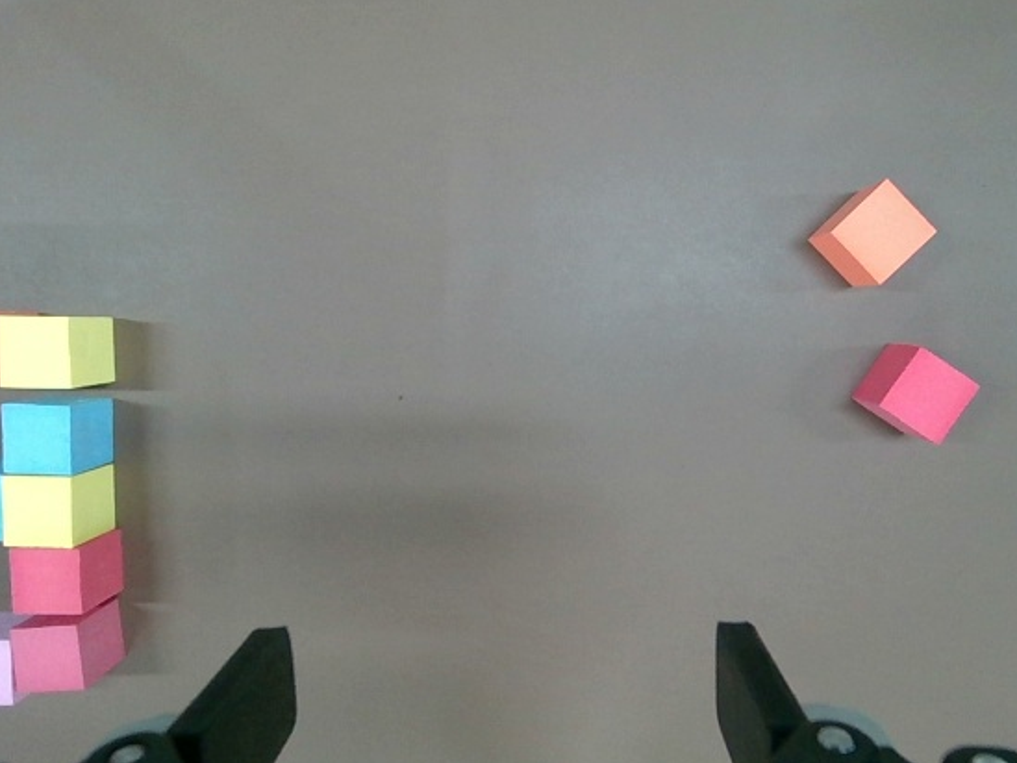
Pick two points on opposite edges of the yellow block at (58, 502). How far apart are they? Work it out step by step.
Physical size: about 6.1 cm
Edges: (57, 476), (61, 546)
Size in the image = sqrt((61 - 57)^2 + (546 - 476)^2) = 70 px
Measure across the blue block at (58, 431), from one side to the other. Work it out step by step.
Physical size: about 6.5 cm
Edges: (58, 399), (58, 475)
Size in the image = 475 - 399 = 76 px
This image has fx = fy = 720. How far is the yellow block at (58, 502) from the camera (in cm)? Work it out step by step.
Distance from the camera = focal length * physical size / size in the image = 720 * 6.1 / 70 = 62.7 cm
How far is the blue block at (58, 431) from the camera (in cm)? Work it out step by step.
Distance from the camera = focal length * physical size / size in the image = 720 * 6.5 / 76 = 61.6 cm
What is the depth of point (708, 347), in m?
0.65
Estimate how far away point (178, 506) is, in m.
0.67
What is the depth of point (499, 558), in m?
0.67
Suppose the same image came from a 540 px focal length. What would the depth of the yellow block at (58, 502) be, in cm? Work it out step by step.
Distance from the camera = focal length * physical size / size in the image = 540 * 6.1 / 70 = 47.1 cm
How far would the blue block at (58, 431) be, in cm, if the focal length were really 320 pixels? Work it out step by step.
Distance from the camera = focal length * physical size / size in the image = 320 * 6.5 / 76 = 27.4 cm
